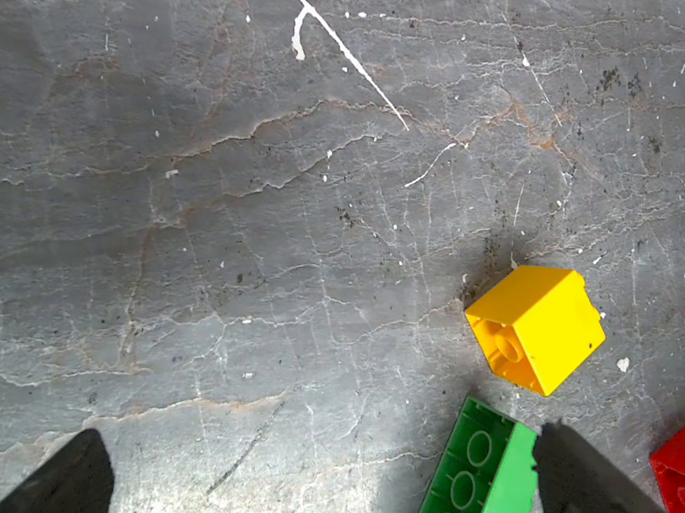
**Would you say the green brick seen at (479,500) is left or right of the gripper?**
Right for the green brick seen at (479,500).

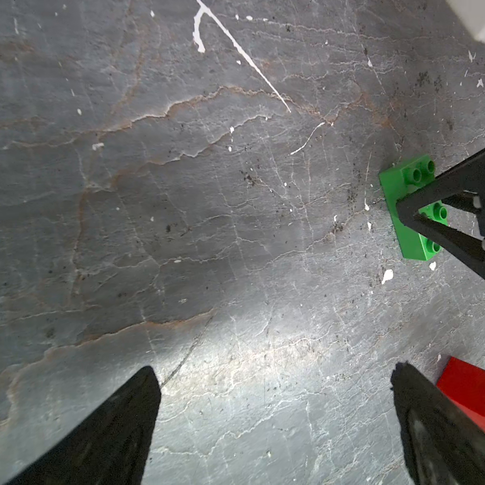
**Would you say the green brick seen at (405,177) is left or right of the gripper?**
Right for the green brick seen at (405,177).

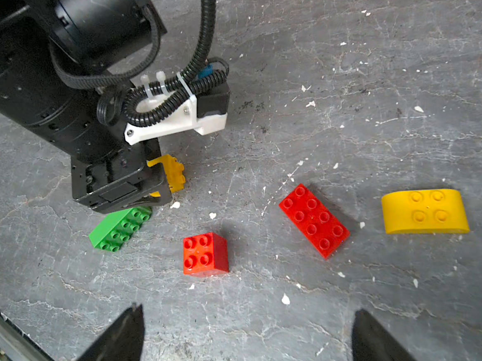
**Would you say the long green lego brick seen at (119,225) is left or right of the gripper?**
Left for the long green lego brick seen at (119,225).

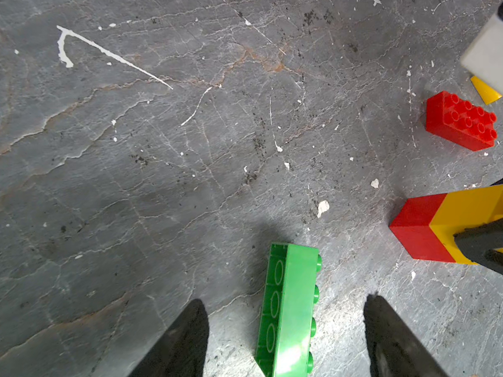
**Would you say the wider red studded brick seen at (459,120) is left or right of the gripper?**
Right for the wider red studded brick seen at (459,120).

